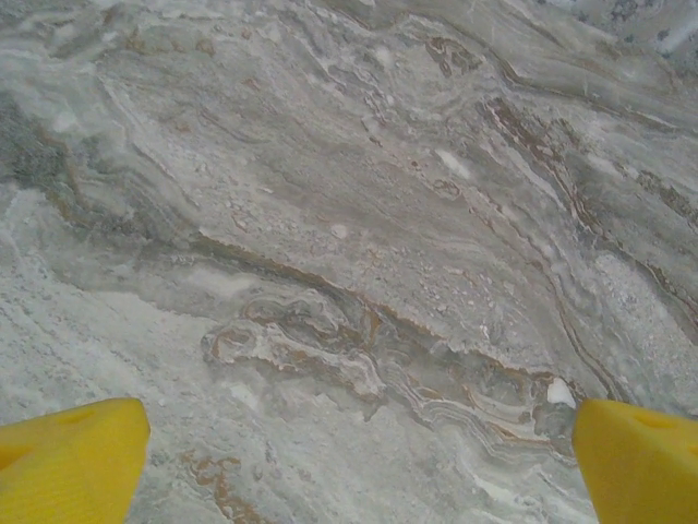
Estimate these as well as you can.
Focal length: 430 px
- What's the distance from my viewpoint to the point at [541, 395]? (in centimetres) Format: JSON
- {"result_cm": 27.6}
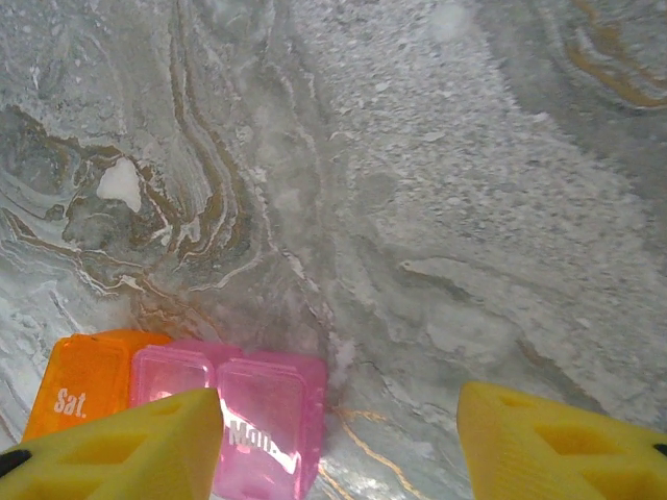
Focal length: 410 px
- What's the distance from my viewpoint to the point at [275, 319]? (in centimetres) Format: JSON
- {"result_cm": 13.5}
